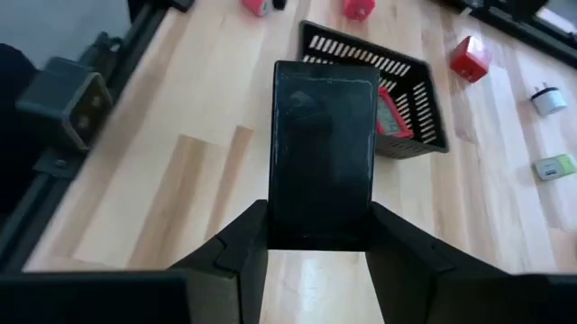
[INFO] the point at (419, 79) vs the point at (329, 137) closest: the point at (329, 137)
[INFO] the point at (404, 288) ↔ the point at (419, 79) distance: 0.297 metres
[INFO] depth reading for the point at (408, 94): 0.325 metres
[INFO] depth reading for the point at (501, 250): 0.317 metres
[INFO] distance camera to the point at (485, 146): 0.383 metres
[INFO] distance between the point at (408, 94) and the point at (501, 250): 0.199 metres
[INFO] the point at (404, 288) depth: 0.072 metres
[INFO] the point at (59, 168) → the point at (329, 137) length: 0.205 metres
